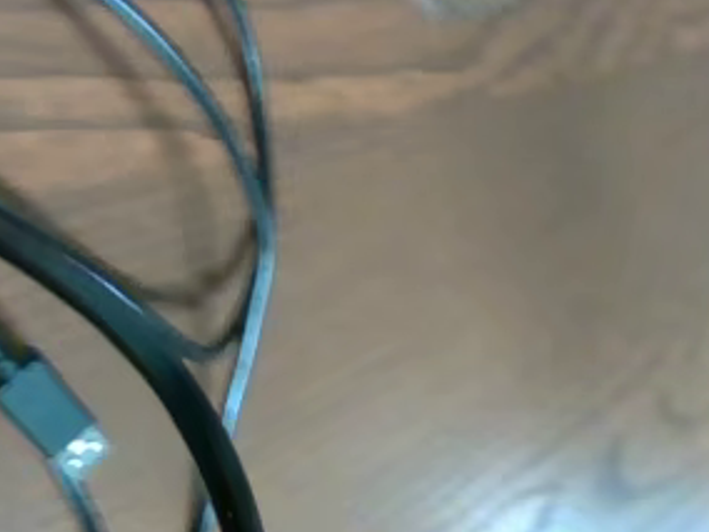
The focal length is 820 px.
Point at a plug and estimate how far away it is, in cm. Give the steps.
Pixel: (38, 398)
Edges: (29, 439), (79, 397)
Apparent size = √((79 - 29)² + (439 - 397)²) = 65 px
Actual size ≈ 1.6 cm
Depth = focal length · actual size / apparent size = 820 · 1.6 / 65 = 20.2 cm
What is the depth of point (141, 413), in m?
0.229
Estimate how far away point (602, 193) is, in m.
0.430
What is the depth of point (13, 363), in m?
0.202
